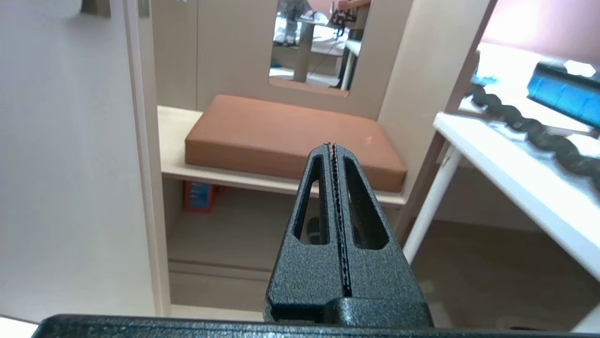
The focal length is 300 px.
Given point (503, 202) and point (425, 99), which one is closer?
point (425, 99)

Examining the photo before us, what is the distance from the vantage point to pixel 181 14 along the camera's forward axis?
108.5cm

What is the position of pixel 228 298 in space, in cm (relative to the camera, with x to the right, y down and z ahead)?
(-24.5, 42.4, 101.6)

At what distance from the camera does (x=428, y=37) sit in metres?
0.932

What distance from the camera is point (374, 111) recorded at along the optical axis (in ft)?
4.270

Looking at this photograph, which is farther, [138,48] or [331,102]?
[331,102]

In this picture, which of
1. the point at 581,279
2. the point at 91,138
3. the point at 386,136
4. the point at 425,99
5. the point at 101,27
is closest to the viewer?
the point at 101,27

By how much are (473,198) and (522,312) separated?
541 millimetres

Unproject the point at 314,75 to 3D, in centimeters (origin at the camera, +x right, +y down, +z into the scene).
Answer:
(5.4, -39.6, 123.6)

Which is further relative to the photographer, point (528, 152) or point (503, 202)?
point (503, 202)

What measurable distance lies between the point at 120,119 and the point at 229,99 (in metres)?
0.688

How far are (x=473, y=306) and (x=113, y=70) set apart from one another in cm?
137.0

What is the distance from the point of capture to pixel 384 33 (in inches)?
45.22

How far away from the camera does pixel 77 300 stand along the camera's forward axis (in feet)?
2.649

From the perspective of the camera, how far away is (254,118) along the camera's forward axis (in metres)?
1.066

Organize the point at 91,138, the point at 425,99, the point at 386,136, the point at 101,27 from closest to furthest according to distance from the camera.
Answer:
the point at 101,27 → the point at 91,138 → the point at 425,99 → the point at 386,136

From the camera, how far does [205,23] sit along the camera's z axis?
1104 millimetres

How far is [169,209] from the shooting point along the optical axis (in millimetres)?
1100

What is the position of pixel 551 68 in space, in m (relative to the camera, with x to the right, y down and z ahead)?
(0.835, -0.347, 0.994)

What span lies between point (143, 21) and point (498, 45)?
1.272m

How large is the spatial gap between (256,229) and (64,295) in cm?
62.2

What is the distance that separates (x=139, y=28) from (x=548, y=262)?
1876 millimetres

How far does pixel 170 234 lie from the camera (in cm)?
113.9
